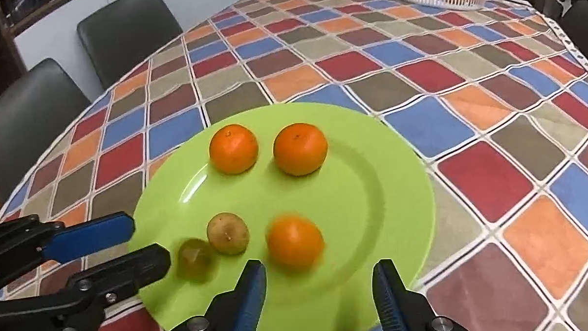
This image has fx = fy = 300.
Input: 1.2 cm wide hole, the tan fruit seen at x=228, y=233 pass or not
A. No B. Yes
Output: A
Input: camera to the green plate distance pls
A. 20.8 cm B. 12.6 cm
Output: A
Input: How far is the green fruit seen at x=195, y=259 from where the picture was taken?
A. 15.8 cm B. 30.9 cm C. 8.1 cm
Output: A
